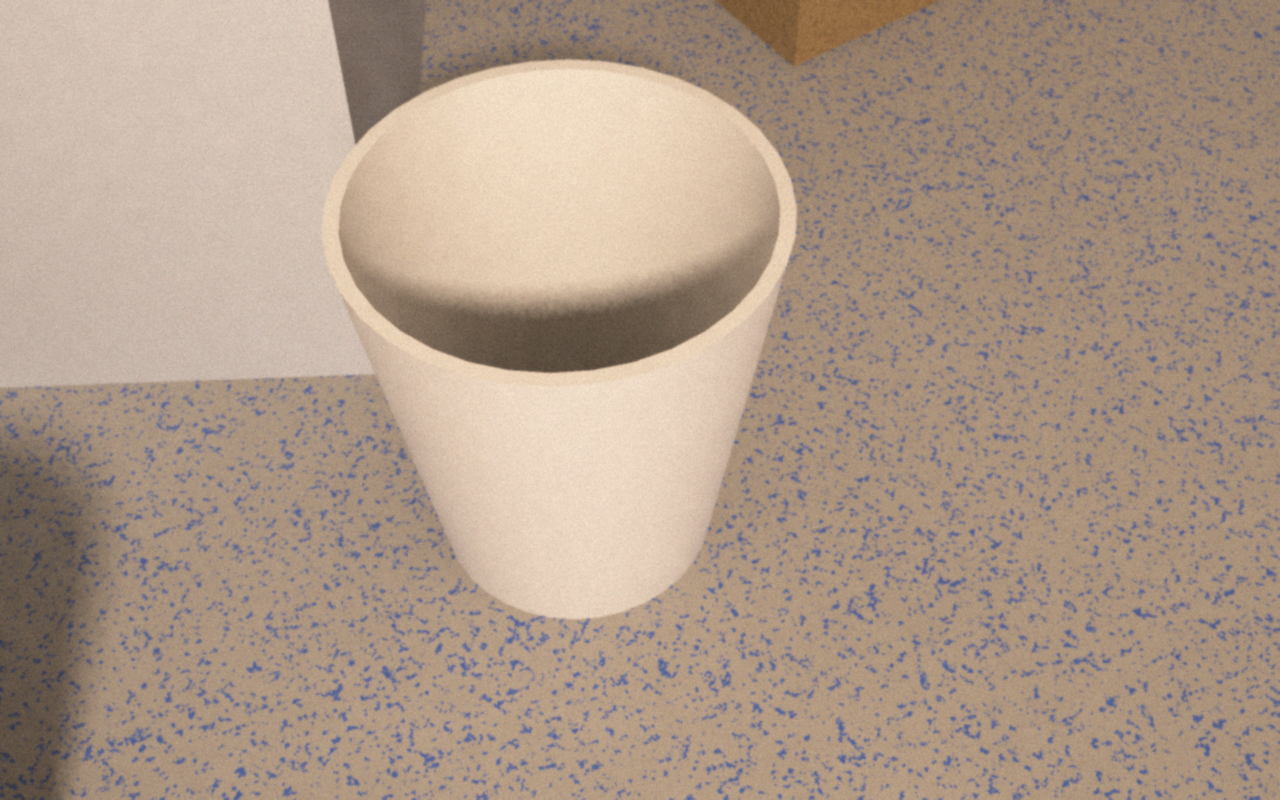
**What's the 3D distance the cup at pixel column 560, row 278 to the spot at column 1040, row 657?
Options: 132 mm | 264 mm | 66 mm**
132 mm

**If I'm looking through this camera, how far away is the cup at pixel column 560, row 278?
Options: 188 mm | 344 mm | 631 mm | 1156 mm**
344 mm

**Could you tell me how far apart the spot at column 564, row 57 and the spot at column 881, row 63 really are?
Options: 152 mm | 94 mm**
94 mm

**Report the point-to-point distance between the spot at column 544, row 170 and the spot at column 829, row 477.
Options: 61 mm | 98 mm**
98 mm

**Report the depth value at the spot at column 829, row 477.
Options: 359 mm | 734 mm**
359 mm

